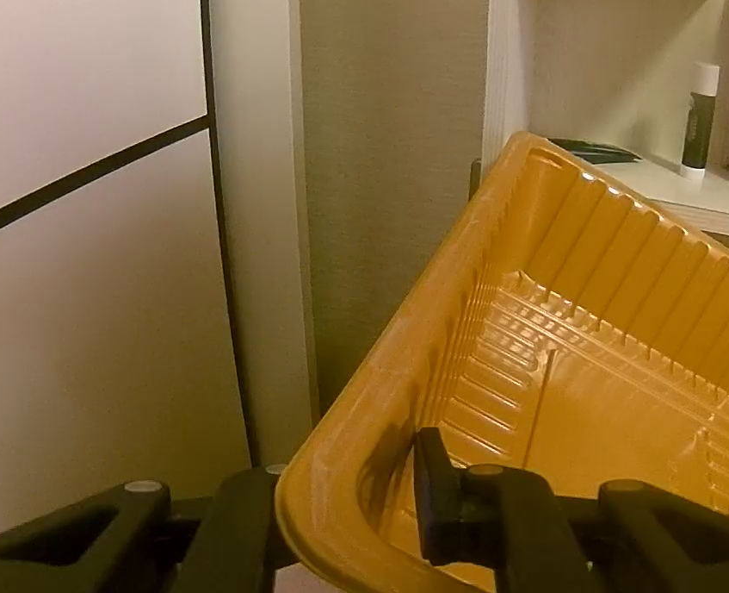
1. Point <97, 46> is it farther from camera than point <210, 308>?
(a) No
(b) Yes
a
2. Point <643, 266> is it farther from camera than point <152, 247>?
(a) No
(b) Yes
a
3. Point <368, 208> is it farther from camera than point <7, 249>?
(a) No
(b) Yes
b
4. If I'm looking through this camera, how far away is point <141, 434>?
(a) 45.1 cm
(b) 14.2 cm
(c) 25.4 cm
a
5. What's the spatial distance between point <210, 308> and point <368, 208>?
(a) 32.8 cm
(b) 15.1 cm
(c) 7.0 cm
b
